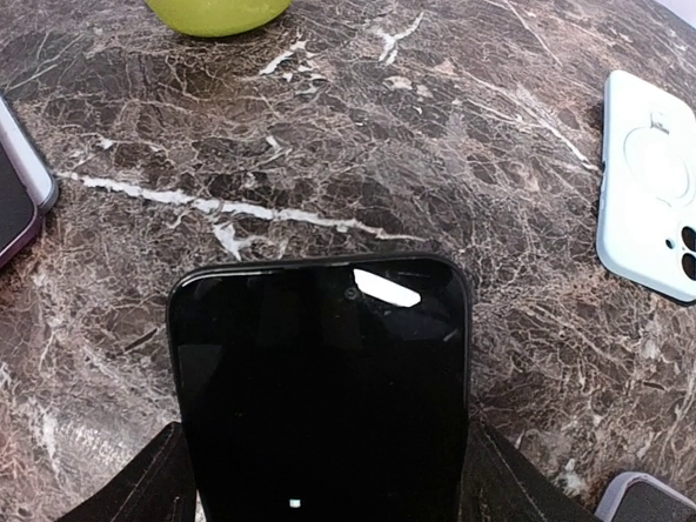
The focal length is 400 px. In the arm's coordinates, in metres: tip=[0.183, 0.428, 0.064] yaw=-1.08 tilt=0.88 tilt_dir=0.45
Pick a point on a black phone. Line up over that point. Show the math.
Black phone: pixel (322, 372)
Where the gripper would land: (328, 448)
Error right in the picture ≈ -0.001 m
Error up in the picture ≈ 0.019 m
Picture right, in the arm's axes = (cos(yaw), sin(yaw)) = (cos(-1.08), sin(-1.08)) = (0.471, -0.882)
Picture up, in the arm's axes = (-sin(yaw), cos(yaw)) = (0.882, 0.471)
Move = error right · picture right + error up · picture up = -0.001 · (0.471, -0.882) + 0.019 · (0.882, 0.471) = (0.016, 0.010) m
New position = tip + move = (0.183, 0.428) + (0.016, 0.010) = (0.199, 0.438) m
Length of the move = √(0.016² + 0.010²) = 0.019 m
Lined up before the move (within 0.02 m)? 0.019 < 0.02, so yes
